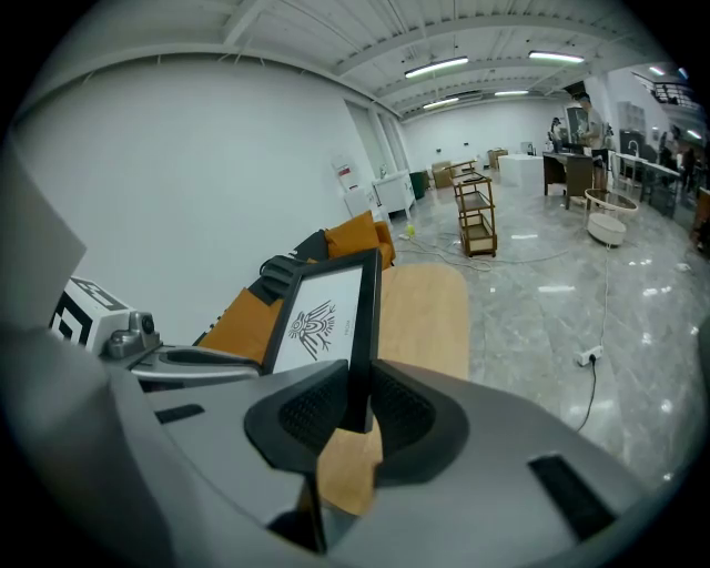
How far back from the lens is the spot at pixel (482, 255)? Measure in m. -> 1.35 metres
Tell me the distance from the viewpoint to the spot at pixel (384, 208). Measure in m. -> 2.48 metres
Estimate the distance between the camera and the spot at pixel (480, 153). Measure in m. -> 3.83 metres
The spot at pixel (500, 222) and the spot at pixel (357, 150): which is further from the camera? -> the spot at pixel (357, 150)
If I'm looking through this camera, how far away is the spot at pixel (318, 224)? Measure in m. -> 1.65 metres
